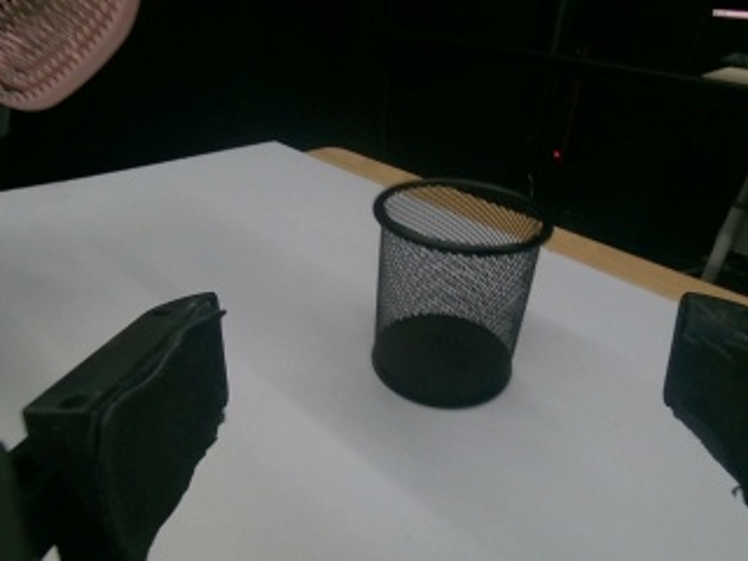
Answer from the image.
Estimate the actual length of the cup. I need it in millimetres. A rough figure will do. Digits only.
126
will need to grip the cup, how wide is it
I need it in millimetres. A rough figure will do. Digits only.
77
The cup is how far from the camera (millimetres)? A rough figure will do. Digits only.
241
